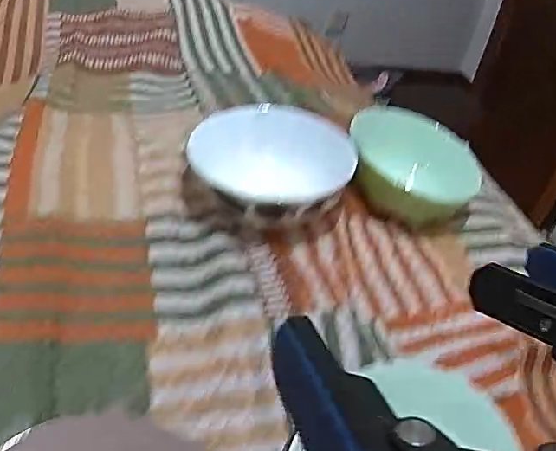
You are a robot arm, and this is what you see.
depth from camera for point x=416, y=85
Reply in plain English.
Answer: Looks like 236.8 centimetres.
Give me the depth of point x=535, y=15. Reply in plain English.
Answer: Close to 200.7 centimetres.
Say whether point x=442, y=288 is located less than 80 centimetres from the camera that shot this.
Answer: yes
